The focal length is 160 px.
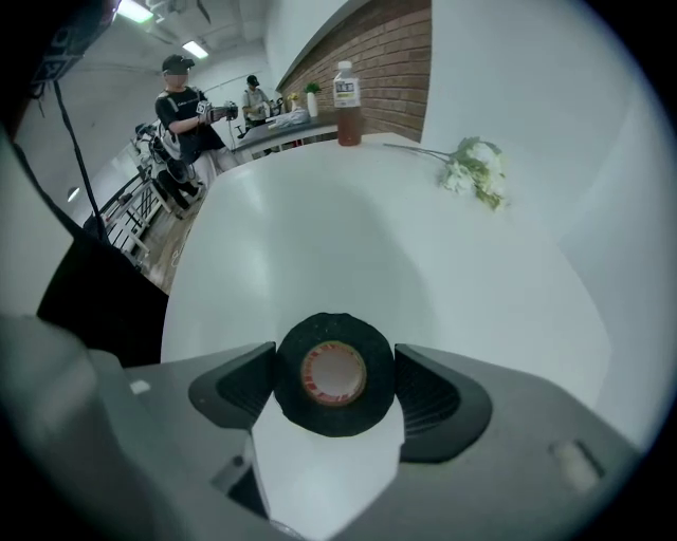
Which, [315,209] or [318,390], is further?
[315,209]

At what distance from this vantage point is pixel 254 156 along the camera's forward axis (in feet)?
2.609

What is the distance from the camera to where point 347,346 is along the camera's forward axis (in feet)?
0.248

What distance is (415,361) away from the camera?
62 mm

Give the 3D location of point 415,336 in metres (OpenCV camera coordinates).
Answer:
(0.069, 0.060, 0.129)

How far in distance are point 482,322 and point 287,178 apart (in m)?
0.402

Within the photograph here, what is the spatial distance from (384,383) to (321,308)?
3.68 inches

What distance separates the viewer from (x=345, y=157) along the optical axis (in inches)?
13.20

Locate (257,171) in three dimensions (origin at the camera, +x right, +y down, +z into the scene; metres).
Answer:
(-0.213, -0.259, 0.355)

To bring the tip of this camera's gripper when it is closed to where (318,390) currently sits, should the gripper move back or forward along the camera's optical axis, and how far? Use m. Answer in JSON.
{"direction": "back", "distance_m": 0.039}

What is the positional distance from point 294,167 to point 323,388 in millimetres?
415

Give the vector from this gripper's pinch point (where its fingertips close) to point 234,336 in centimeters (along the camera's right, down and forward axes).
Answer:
(-10.3, 1.7, 3.7)

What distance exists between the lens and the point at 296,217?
0.753ft

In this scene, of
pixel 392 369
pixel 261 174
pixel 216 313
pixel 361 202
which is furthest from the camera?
pixel 261 174

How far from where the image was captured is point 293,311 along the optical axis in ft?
0.505

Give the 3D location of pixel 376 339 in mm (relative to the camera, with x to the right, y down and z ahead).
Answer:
(20, 38, 81)

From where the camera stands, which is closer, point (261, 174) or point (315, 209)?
point (315, 209)

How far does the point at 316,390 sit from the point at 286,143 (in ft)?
3.826

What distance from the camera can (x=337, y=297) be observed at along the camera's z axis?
15.7cm

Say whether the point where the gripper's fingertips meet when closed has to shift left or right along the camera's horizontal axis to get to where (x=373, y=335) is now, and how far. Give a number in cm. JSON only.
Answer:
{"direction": "right", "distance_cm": 2.6}

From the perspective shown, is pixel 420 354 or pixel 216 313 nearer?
pixel 420 354

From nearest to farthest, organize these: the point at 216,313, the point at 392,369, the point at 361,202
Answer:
1. the point at 392,369
2. the point at 216,313
3. the point at 361,202

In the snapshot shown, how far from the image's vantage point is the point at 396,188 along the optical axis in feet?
0.809

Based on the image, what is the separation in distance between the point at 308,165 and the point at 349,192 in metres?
0.168

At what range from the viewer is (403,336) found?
0.130 meters

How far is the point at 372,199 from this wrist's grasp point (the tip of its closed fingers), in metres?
0.217

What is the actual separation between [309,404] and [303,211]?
0.234 metres
